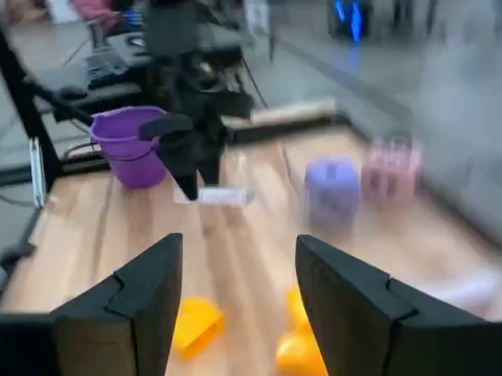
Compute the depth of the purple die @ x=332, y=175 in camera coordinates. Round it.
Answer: 54 cm
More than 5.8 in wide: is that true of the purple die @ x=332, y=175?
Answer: Nope
